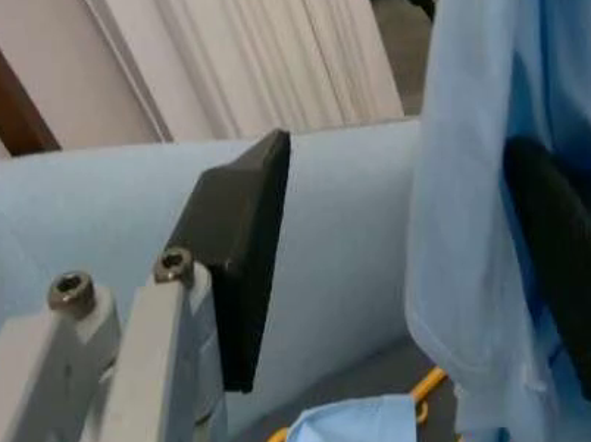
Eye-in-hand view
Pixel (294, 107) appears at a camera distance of 92.4 cm.
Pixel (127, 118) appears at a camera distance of 91.4 cm.
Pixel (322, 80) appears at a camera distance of 90.9 cm.
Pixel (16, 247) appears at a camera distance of 49.1 cm.
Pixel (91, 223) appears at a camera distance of 49.9 cm.
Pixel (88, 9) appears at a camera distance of 86.7 cm.
